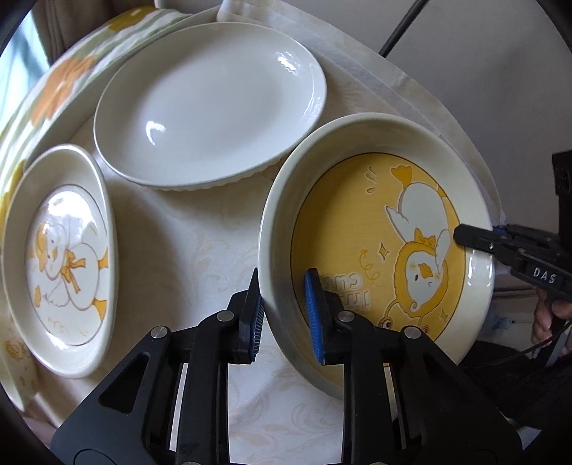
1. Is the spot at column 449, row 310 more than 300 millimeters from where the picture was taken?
No
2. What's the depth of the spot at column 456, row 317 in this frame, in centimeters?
About 13.0 centimeters
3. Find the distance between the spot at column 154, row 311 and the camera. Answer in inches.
About 4.5 inches
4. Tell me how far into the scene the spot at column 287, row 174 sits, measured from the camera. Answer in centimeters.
About 11.9 centimeters
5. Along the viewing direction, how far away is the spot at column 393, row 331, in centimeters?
About 7.1 centimeters
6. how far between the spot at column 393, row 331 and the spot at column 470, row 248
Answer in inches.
About 5.9 inches
